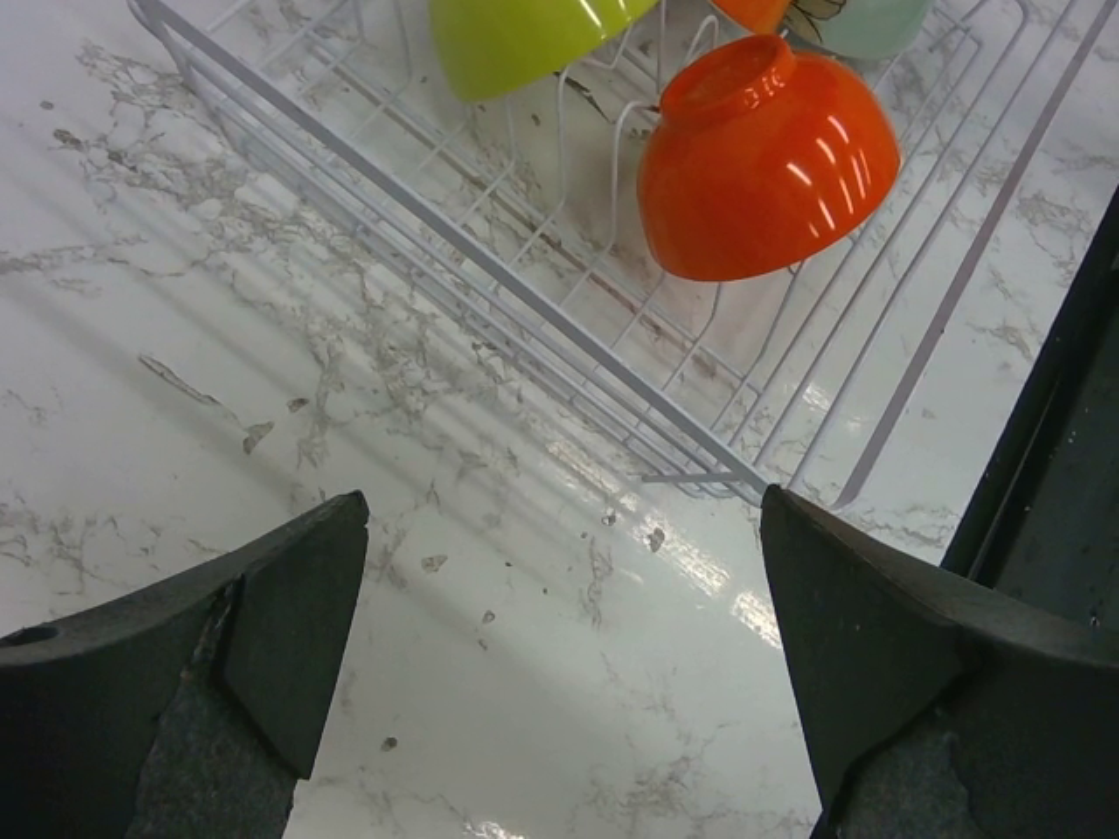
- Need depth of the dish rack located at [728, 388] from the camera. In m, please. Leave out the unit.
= 0.353
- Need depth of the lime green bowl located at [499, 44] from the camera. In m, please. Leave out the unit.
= 0.257
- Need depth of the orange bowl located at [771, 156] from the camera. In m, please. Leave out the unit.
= 0.250
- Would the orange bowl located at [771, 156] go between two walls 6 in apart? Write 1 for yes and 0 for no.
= 1
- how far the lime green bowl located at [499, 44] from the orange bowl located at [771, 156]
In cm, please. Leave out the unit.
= 11.1
